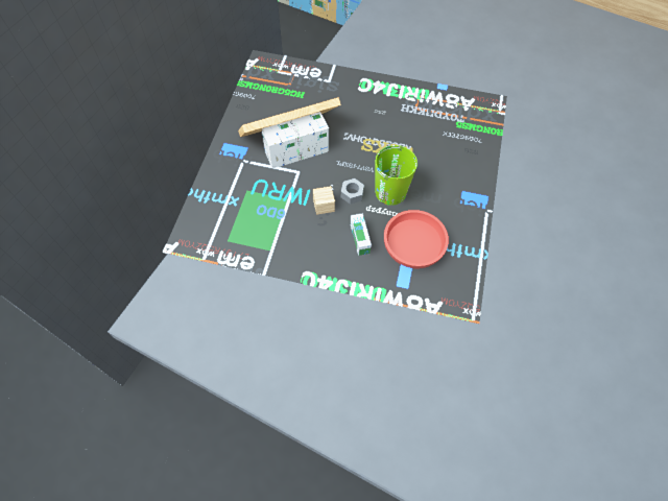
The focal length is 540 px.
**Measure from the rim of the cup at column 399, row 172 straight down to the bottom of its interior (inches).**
3 in

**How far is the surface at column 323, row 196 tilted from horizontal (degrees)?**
0°

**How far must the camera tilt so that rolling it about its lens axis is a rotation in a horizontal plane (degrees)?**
28°

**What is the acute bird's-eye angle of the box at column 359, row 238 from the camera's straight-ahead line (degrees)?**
13°

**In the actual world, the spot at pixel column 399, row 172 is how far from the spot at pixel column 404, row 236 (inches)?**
4 in

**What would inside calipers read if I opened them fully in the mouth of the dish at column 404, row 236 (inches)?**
3 in

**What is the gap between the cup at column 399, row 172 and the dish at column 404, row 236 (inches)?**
1 in

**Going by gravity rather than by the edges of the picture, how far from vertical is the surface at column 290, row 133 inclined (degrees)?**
89°

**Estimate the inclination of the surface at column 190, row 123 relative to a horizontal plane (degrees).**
90°

